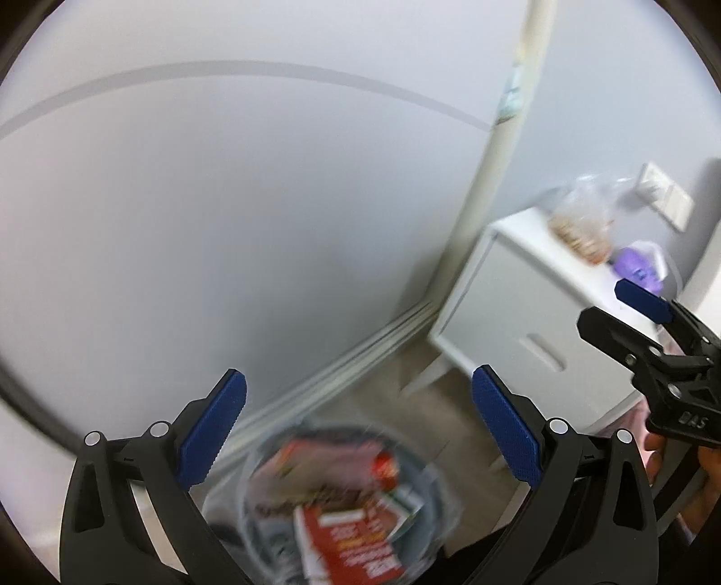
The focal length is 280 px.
### Given the trash bin at (342, 504) and the pale wall at (225, 203), return the one farther from the camera.
[A] the trash bin [B] the pale wall
A

### Depth reading at the white cabinet at (518, 315)?
[A] 83 centimetres [B] 9 centimetres [C] 19 centimetres [D] 40 centimetres
D

### What's the length of the vector from the white cabinet at (518, 315) to the trash bin at (342, 504)?
[A] 12 centimetres [B] 22 centimetres [C] 38 centimetres
C

### How far away from the viewer does the spot at (561, 143) sit?
[A] 46 centimetres [B] 25 centimetres
A

